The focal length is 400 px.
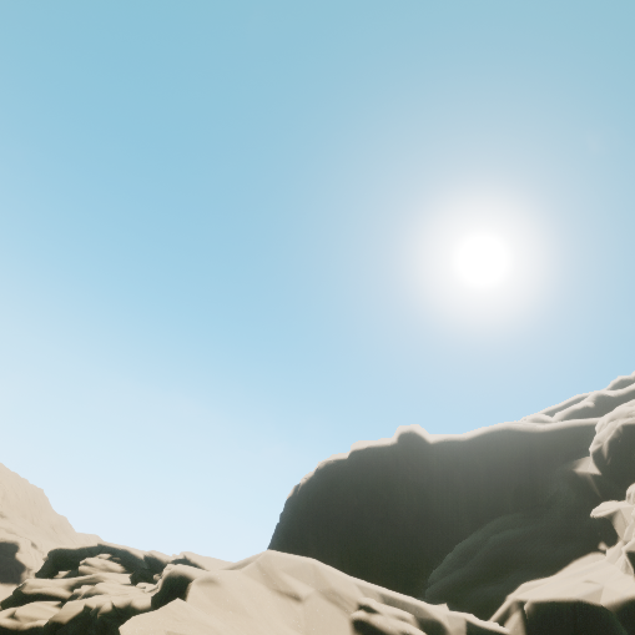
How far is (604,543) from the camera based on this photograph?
1418cm

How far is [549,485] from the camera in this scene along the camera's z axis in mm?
22315

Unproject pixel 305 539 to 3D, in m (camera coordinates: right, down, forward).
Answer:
(-0.76, 16.99, 30.69)

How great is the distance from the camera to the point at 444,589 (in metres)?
15.3

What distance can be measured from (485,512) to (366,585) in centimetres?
1740

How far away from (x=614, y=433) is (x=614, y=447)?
994 mm

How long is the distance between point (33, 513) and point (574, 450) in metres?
84.8

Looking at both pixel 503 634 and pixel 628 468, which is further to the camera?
pixel 628 468

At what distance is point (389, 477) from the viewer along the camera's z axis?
29.8 metres

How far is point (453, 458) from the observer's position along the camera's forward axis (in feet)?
90.8

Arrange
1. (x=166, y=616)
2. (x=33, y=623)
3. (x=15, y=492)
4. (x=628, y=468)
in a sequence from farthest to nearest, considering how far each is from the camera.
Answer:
(x=15, y=492), (x=628, y=468), (x=33, y=623), (x=166, y=616)

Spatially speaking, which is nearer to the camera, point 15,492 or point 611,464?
point 611,464

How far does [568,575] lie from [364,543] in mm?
16828

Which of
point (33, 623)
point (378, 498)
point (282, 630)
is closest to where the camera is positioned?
point (282, 630)

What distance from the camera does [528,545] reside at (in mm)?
16468

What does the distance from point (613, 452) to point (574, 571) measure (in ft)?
26.2

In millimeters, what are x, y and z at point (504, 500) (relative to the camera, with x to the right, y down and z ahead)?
(11491, 11109, 23324)

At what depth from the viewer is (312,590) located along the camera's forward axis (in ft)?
29.1

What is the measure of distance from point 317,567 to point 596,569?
971cm

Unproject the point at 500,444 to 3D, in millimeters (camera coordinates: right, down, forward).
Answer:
(12252, 8371, 25410)

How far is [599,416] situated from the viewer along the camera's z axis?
90.5 ft

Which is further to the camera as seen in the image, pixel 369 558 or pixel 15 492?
pixel 15 492

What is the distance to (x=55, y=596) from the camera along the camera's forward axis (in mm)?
14361
